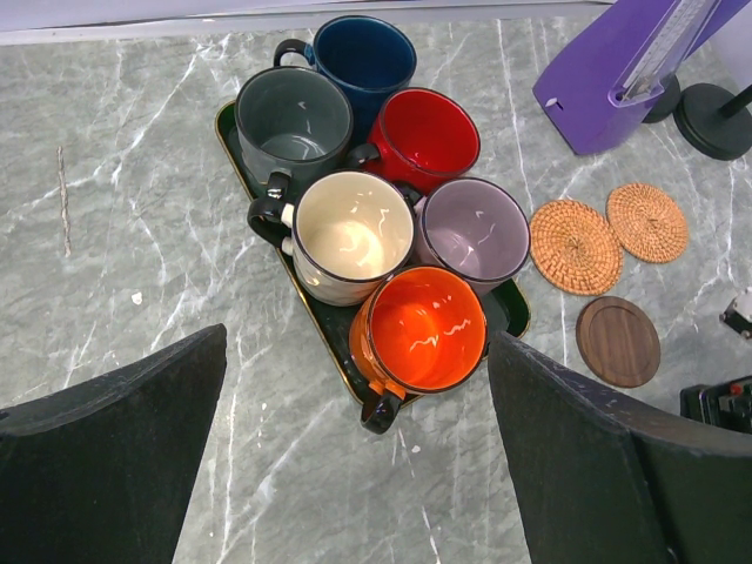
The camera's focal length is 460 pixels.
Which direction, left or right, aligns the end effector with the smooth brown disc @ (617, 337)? Right.
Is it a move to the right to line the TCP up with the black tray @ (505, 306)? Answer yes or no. Yes.
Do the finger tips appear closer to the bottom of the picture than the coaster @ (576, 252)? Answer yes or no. Yes.
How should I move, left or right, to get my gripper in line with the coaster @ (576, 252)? Right.
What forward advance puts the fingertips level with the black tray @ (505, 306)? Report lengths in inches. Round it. About 7 inches.
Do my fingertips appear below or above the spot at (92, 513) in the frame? Above.
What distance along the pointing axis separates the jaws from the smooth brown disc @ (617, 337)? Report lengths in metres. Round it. About 0.16 metres.
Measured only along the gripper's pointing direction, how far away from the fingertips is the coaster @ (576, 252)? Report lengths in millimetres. About 246 millimetres.
